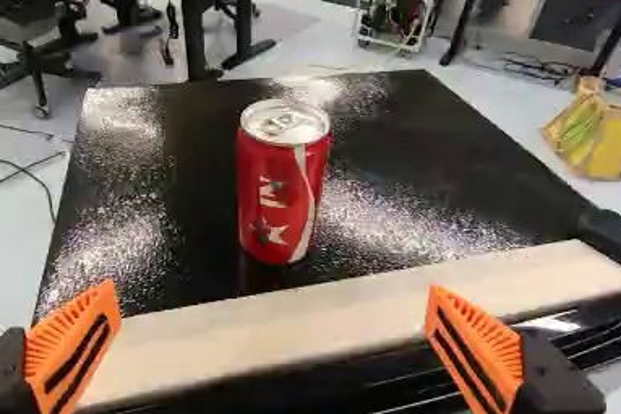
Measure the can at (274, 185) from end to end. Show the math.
Real size ≈ 11.5 cm
Endpoints: (261, 261), (291, 100)
Apparent size = √((291 - 261)² + (261 - 100)²) = 164 px
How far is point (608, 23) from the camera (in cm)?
252.6
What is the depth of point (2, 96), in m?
2.027
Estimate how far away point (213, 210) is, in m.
0.325
